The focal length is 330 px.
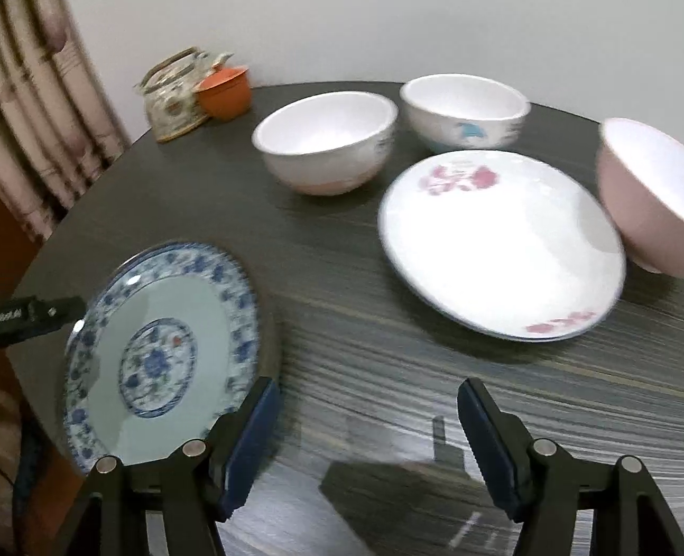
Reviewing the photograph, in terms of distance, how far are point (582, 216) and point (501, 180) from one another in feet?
0.243

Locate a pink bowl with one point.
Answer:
(670,209)

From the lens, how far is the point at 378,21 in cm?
35.4

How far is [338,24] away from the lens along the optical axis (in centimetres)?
37.6

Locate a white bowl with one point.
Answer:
(326, 142)

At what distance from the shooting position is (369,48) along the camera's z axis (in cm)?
39.4

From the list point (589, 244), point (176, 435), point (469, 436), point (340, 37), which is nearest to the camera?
point (469, 436)

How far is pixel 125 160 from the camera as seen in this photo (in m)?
0.458

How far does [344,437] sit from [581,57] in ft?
1.615

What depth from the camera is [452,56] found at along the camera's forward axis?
0.355 metres

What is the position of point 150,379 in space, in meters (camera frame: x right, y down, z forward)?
(-0.135, 0.067, 0.191)

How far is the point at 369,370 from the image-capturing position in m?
0.180

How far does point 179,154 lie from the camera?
402mm

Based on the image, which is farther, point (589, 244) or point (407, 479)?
point (589, 244)

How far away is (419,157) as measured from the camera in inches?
11.50

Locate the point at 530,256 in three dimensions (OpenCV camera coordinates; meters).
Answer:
(0.130, -0.017, 0.199)

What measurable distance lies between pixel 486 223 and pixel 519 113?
106 mm

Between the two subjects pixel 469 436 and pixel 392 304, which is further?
pixel 392 304

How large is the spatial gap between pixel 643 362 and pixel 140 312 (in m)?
0.369
